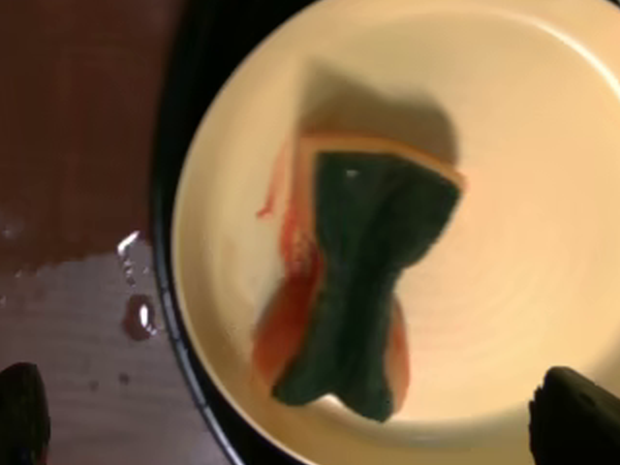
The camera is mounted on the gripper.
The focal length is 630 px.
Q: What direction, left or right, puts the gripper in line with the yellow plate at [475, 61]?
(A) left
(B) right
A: B
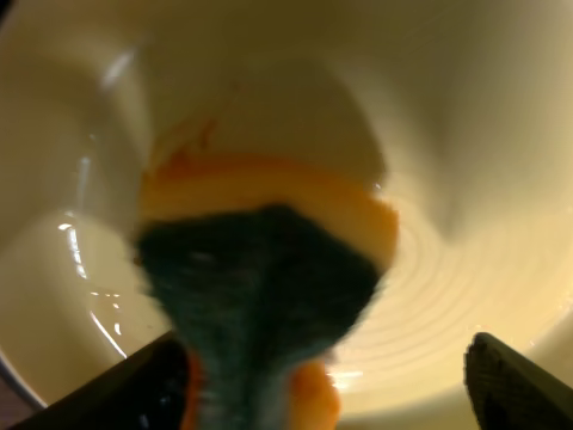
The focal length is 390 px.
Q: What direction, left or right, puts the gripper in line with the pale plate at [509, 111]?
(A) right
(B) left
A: A
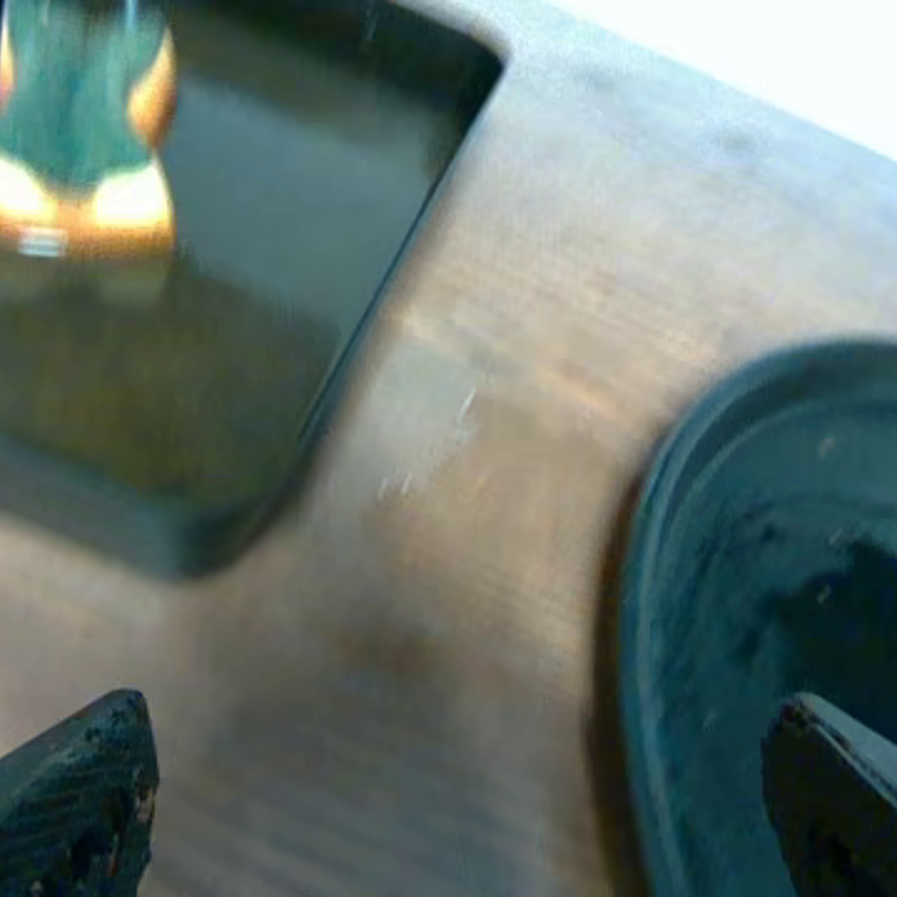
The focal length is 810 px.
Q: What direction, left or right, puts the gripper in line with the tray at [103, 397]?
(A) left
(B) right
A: A
